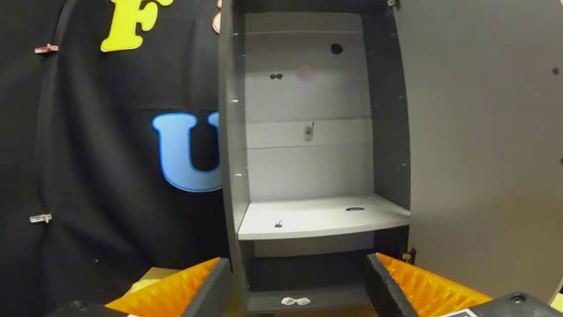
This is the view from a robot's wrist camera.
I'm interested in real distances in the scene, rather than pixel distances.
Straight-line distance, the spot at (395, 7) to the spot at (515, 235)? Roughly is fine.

approx. 53 cm

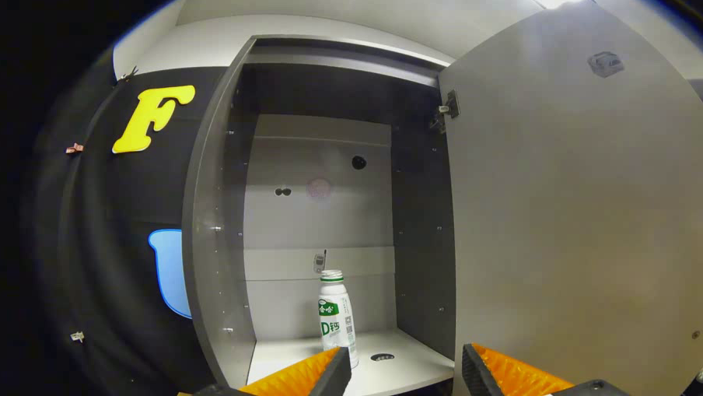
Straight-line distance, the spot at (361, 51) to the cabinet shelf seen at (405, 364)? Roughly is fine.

approx. 65 cm

